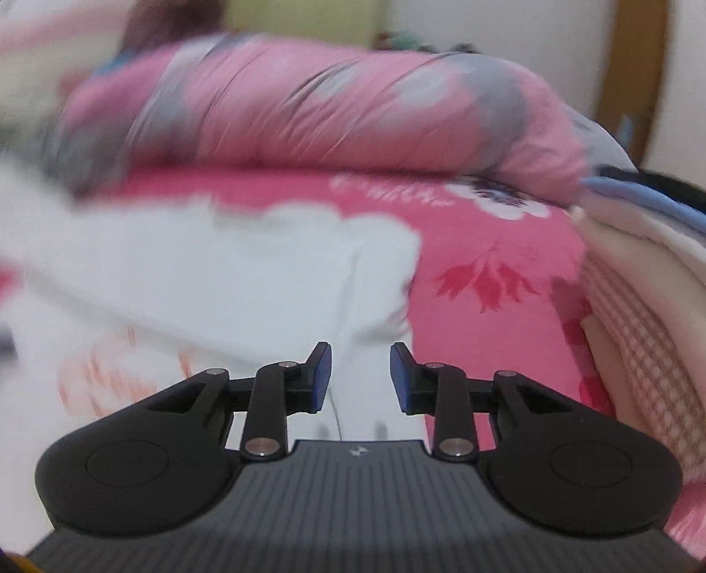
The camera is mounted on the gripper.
How much distance separates the camera from the point at [437, 23]? Measure in centimetres.
About 175.4 cm
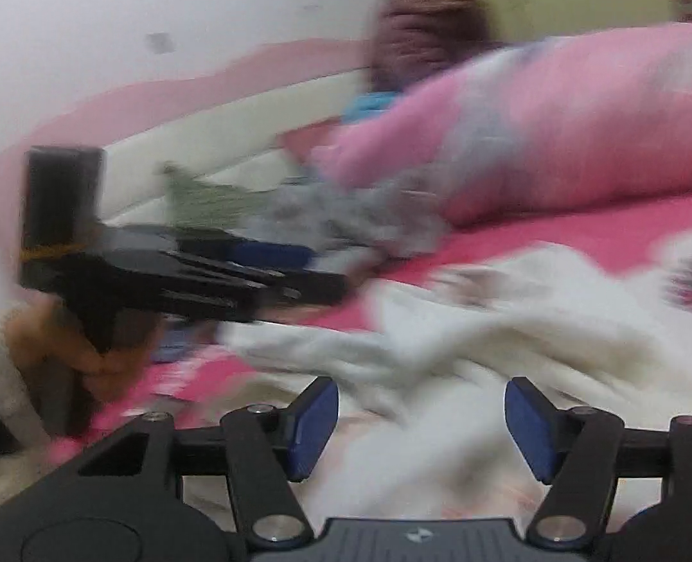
How much distance separates the camera from the point at [180, 443]? Measure in centimetres.
About 8.7 cm
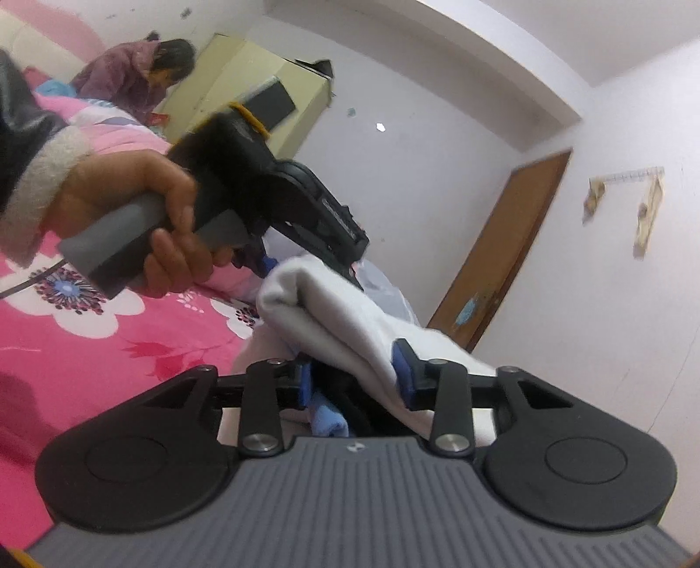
How much distance separates the camera from the point at [89, 329]? Measure in centimetres.
About 31.6 cm
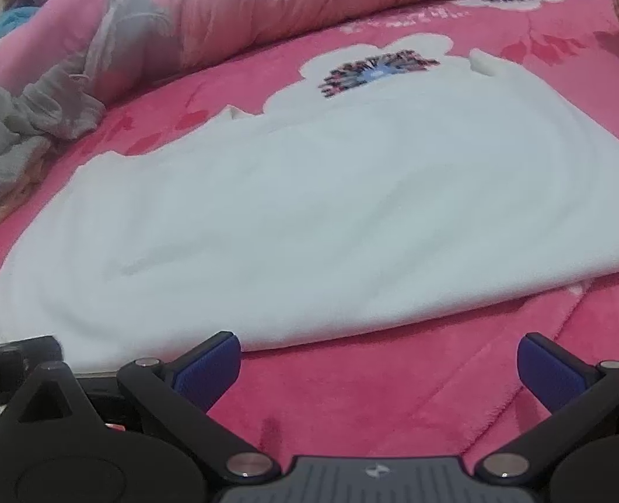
How much distance separates the camera from the point at [567, 149]? Measure in centimetres.
About 24.4 cm
